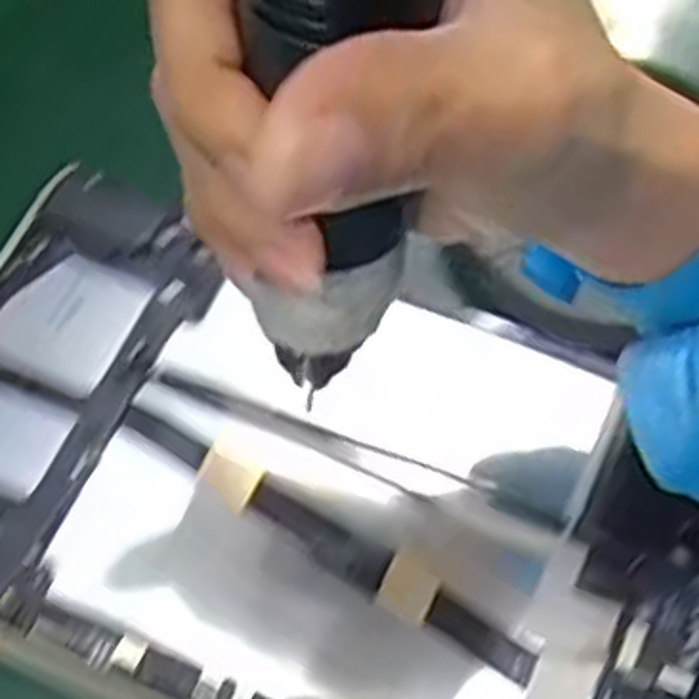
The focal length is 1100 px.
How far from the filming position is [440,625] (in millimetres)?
305

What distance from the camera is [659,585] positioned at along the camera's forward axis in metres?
0.311

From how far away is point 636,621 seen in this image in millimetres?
305

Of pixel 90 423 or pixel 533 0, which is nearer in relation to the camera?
pixel 533 0

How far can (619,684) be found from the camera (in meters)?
0.296

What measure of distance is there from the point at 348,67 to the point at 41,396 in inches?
8.27

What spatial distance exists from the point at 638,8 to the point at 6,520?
555mm

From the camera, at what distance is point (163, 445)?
332mm

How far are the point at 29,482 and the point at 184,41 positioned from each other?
16.9cm

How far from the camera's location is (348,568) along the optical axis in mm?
316

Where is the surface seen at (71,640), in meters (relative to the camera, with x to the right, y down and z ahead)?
(-0.078, 0.082, 0.298)

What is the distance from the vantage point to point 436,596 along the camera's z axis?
30.9 centimetres

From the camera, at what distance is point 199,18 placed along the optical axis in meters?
0.195

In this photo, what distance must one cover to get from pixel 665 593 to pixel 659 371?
80 mm

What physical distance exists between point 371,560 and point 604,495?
2.83 inches

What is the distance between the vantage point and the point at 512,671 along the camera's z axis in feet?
0.985

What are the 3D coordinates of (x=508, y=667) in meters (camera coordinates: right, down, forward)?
(0.045, 0.089, 0.301)

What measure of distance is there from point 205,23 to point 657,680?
20.8 centimetres

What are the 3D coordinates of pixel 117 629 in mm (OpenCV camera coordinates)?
(-65, 78, 297)
